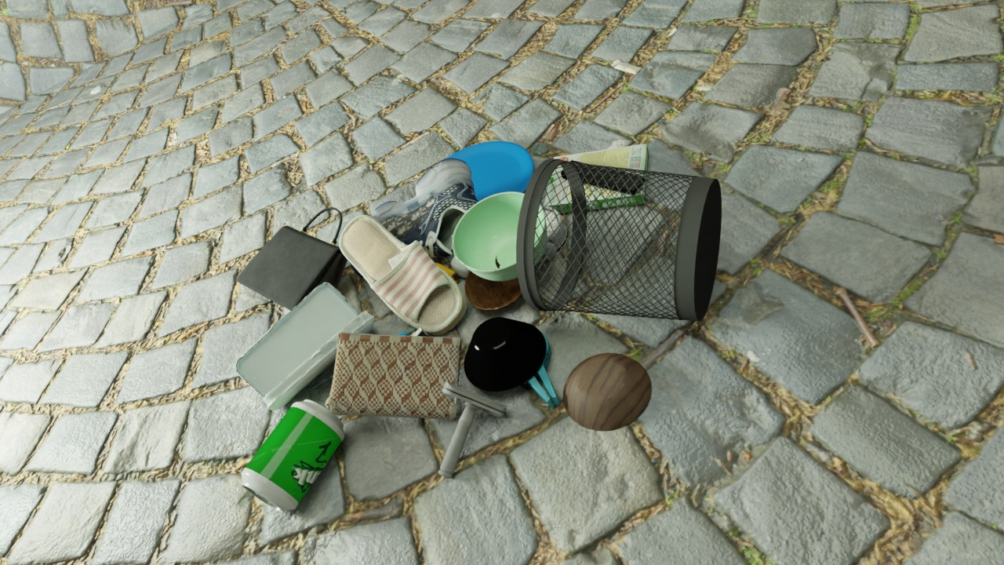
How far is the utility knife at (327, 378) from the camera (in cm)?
112.4
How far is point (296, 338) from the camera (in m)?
1.07
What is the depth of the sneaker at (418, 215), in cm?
122.4
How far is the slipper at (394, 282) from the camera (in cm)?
114.9
